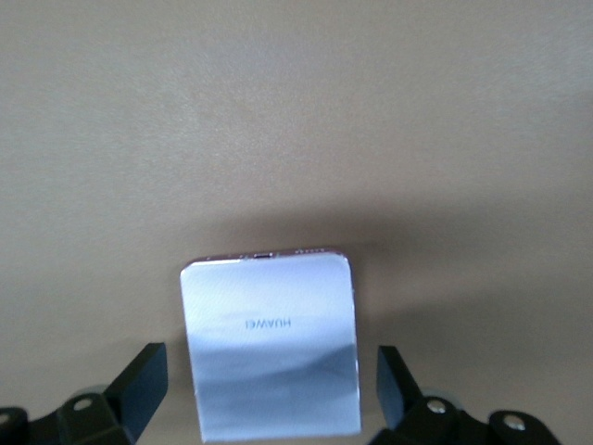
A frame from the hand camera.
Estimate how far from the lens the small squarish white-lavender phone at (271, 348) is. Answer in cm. Measured from the camera, the small squarish white-lavender phone at (271, 348) is 15.6cm away.
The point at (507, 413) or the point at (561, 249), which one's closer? Of the two, the point at (561, 249) and the point at (507, 413), the one nearest the camera is the point at (507, 413).
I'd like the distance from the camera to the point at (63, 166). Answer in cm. The point at (63, 166) has a depth from the camera of 16.3cm.
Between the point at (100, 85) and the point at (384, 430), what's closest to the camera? For the point at (100, 85) versus the point at (384, 430), closer to the camera is the point at (384, 430).
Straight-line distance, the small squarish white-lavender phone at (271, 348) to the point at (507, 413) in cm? distance from the small squarish white-lavender phone at (271, 348) to the point at (507, 413) is roughly 9.0cm
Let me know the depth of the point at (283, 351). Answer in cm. Along the camera's viewing axis, the point at (283, 351) is 15.6cm out.
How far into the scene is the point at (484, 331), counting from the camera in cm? In camera coordinates, the point at (484, 331) has a depth of 17.4cm.
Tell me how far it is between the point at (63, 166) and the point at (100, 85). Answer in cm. The Euclidean distance from the point at (63, 166) to the point at (100, 85) measures 4.1cm.
